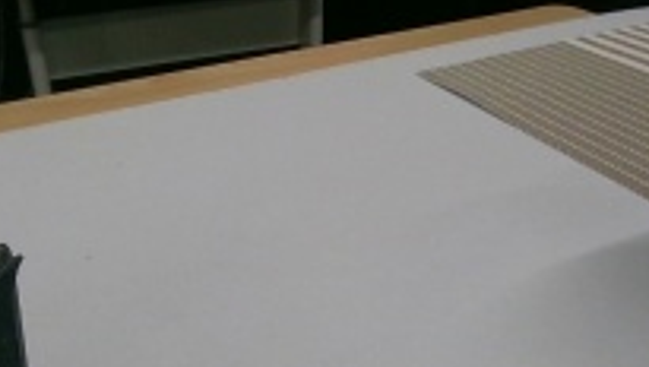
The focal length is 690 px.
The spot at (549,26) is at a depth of 62 cm.
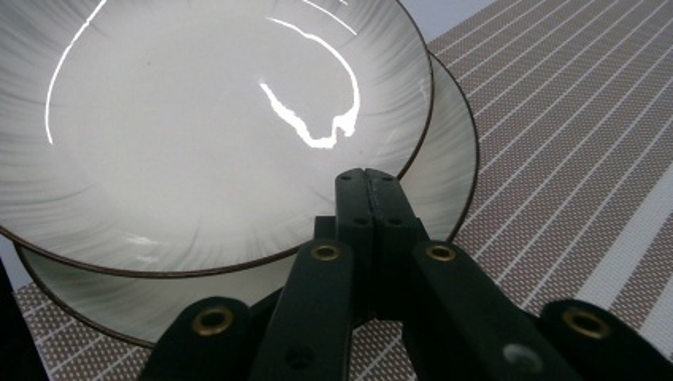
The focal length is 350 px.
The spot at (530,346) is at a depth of 5 cm.
